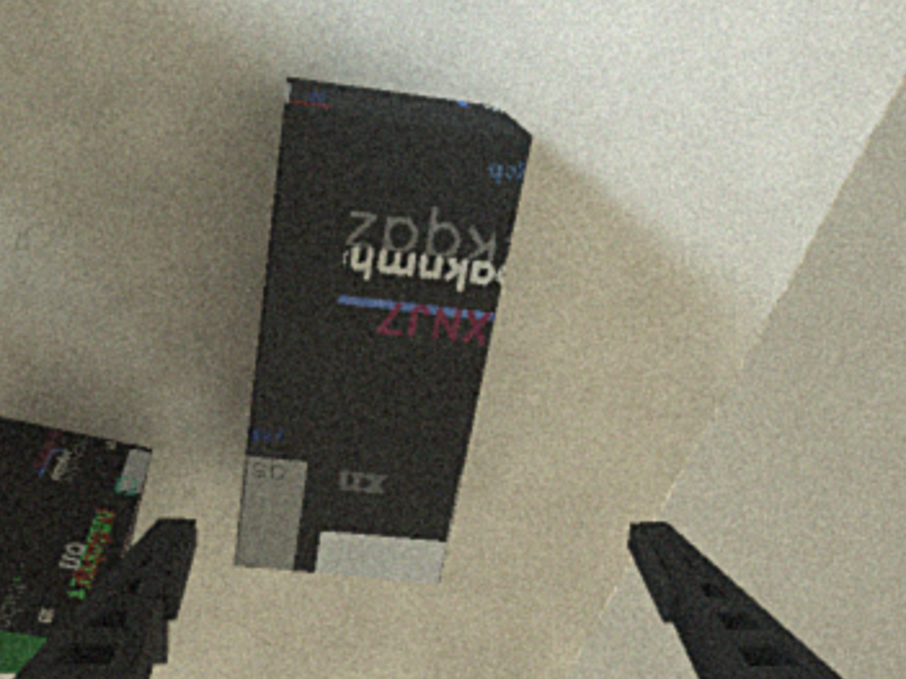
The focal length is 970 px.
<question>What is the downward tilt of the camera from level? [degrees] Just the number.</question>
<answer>66</answer>
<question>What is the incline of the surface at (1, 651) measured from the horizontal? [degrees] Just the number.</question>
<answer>2</answer>
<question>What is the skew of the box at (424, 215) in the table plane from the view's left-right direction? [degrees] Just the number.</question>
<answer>80</answer>
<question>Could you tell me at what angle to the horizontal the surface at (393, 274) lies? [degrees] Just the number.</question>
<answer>0</answer>
